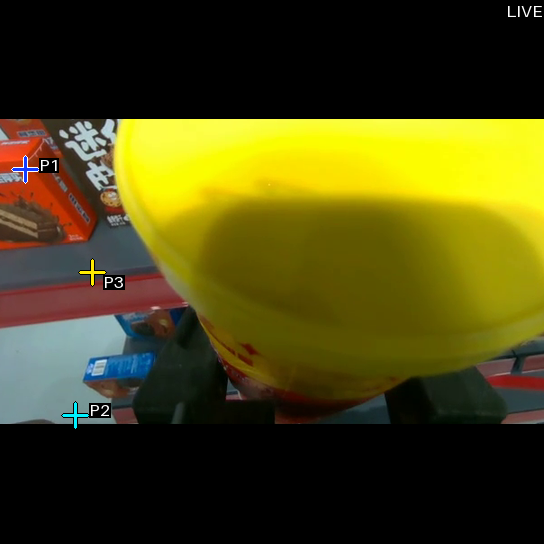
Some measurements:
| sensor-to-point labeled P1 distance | 10.3 in |
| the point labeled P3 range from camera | 11.7 in |
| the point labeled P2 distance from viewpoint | 34.4 in |
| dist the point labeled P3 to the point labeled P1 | 4.0 in |
